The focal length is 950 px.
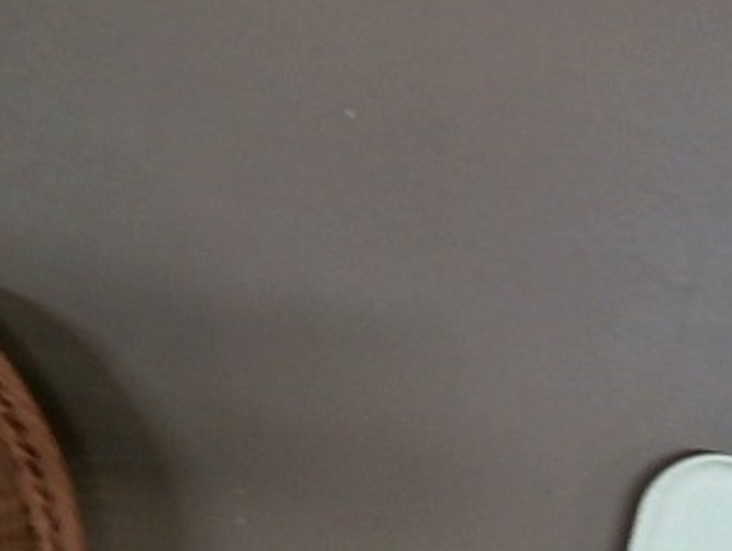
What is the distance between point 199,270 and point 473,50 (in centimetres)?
16.1

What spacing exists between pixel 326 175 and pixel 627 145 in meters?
0.136

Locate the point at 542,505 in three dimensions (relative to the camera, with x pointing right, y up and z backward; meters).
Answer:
(0.080, -0.105, -0.429)

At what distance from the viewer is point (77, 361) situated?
452 millimetres

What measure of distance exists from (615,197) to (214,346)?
0.196 metres

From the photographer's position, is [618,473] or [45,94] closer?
[618,473]

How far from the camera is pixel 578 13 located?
426 millimetres

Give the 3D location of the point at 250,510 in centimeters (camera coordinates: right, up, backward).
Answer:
(-5.4, -11.1, -44.4)

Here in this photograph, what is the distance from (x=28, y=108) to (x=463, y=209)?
212 millimetres

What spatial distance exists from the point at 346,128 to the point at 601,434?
181 millimetres

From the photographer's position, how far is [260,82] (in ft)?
1.450

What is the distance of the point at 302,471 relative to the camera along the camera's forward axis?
441 millimetres

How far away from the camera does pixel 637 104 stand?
0.423 meters

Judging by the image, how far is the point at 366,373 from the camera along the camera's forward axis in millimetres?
438

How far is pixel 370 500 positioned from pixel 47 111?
9.40 inches

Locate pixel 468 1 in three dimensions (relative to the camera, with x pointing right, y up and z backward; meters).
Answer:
(0.046, 0.123, -0.431)

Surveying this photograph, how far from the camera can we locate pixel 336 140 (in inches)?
17.26

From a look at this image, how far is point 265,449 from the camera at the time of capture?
443 mm

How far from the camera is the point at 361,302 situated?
0.437 meters
